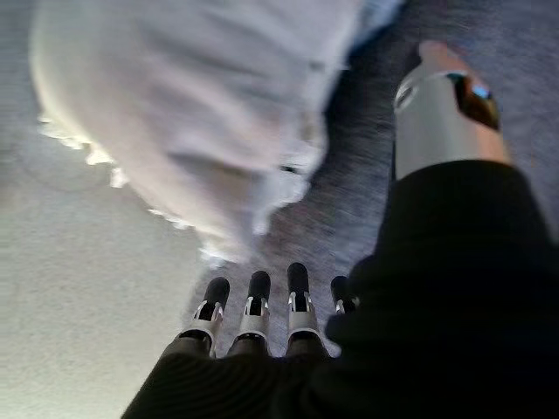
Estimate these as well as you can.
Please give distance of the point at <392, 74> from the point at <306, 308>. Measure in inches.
6.7 inches
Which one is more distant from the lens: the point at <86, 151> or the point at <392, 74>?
the point at <86, 151>
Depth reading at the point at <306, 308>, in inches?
4.6 inches
